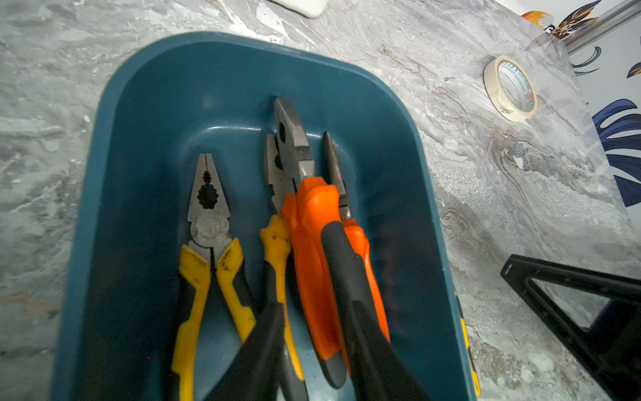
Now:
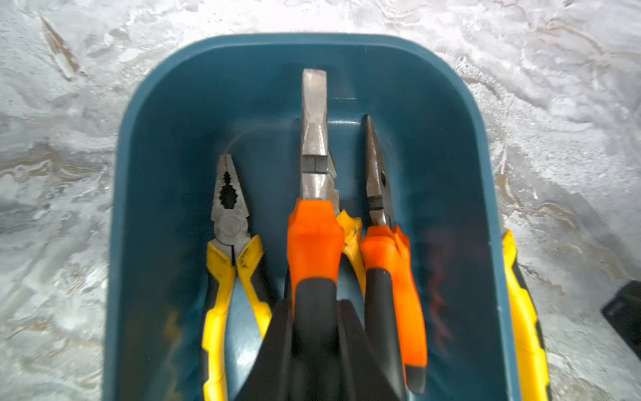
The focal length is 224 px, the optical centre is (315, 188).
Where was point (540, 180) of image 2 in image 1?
[445, 193]
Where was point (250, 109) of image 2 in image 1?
[226, 109]
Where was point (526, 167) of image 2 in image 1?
[436, 183]
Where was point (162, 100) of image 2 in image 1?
[151, 77]
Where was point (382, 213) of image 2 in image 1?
[347, 209]
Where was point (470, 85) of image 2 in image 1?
hidden
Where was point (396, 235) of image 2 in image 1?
[360, 227]
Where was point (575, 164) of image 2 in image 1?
[462, 183]
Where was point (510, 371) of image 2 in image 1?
[455, 316]
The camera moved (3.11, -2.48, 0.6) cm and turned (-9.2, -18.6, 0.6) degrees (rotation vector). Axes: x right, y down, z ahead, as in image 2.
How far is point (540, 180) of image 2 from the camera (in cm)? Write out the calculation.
Same point in image 1: (445, 193)
Lens distortion: small
With the camera's turn undone = (445, 193) rotated by (9.2, 18.6, -0.6) degrees = (573, 150)
Disparity in x = 573 - 540 = 33 px
Pixels from centre = 573 - 315 = 258 px
Depth = (focal length * move right - pixels from centre * move ahead) / disparity = (224 * 3.11 - 258 * 0.6) / 33 = (696.64 - 154.8) / 33 = 541.84 / 33 = 16.4 cm
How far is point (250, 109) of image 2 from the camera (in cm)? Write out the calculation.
Same point in image 1: (226, 109)
Lens distortion: small
With the camera's turn undone = (226, 109) rotated by (9.2, 18.6, -0.6) degrees = (299, 74)
Disparity in x = 299 - 250 = 49 px
Pixels from centre = 299 - 315 = -16 px
Depth = (focal length * move right - pixels from centre * move ahead) / disparity = (224 * 3.11 - (-16) * 0.6) / 49 = (696.64 - (-9.6)) / 49 = 706.24 / 49 = 14.4 cm
